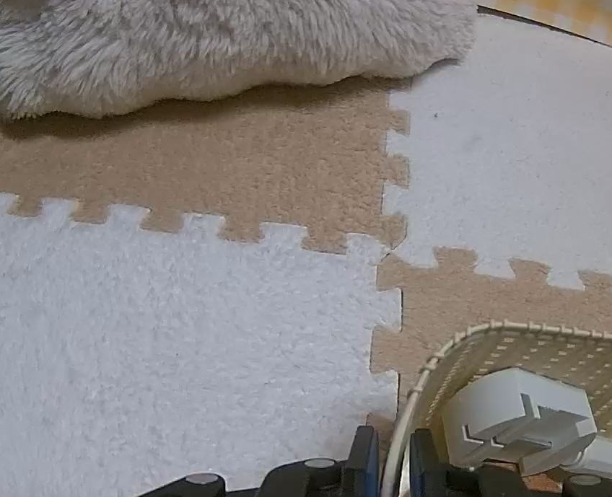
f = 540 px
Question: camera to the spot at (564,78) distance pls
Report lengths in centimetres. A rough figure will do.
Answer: 41 centimetres or so.

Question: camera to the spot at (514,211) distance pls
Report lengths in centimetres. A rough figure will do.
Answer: 32 centimetres or so.

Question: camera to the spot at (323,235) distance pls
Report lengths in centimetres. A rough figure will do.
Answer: 30 centimetres or so.

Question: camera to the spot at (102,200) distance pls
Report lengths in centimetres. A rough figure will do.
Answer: 31 centimetres or so.

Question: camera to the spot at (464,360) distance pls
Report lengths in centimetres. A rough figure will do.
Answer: 18 centimetres or so.

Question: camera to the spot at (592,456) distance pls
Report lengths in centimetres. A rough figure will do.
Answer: 20 centimetres or so.

